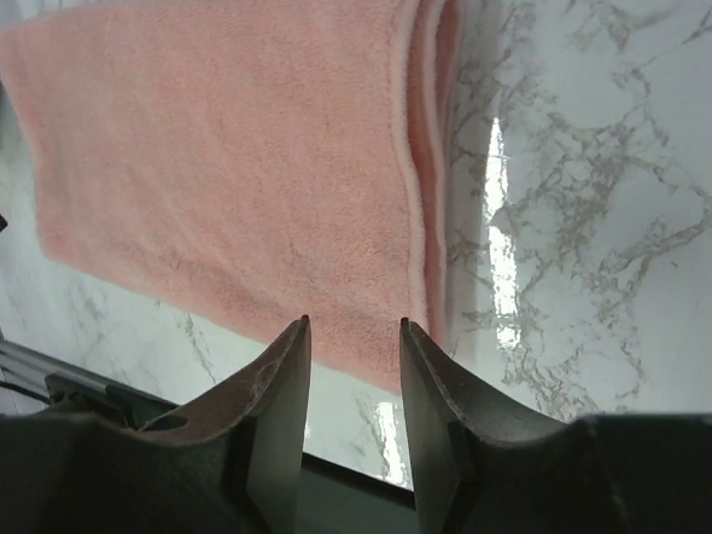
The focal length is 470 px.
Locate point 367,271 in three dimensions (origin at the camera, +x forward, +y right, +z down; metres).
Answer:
(0.209, 0.005, 0.002)

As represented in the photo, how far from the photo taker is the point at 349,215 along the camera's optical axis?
206mm

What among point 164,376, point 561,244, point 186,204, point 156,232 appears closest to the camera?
point 561,244

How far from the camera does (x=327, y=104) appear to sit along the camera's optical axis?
192mm

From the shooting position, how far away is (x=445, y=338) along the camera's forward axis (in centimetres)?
22.2

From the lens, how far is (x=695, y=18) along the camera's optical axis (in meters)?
0.137

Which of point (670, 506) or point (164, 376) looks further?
point (164, 376)

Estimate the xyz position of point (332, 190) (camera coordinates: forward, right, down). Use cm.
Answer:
(20.7, -1.0, -3.4)

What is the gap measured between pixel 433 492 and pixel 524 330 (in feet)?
0.421

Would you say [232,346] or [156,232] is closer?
[156,232]

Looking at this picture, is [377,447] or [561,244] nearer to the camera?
[561,244]

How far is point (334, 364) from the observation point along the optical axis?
23.0 centimetres

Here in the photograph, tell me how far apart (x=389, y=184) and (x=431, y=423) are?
0.119 meters

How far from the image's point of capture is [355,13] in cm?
16.9

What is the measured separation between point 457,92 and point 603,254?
0.271 feet

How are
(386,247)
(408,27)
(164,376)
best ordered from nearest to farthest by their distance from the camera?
(408,27) < (386,247) < (164,376)

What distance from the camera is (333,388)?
0.280m

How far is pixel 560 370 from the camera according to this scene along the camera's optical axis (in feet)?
0.634

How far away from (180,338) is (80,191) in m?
0.131

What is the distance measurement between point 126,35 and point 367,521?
1.034 ft

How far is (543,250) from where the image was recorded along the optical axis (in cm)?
18.3

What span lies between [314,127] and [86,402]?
46.1cm

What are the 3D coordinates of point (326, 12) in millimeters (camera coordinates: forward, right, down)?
(177, -11, -96)
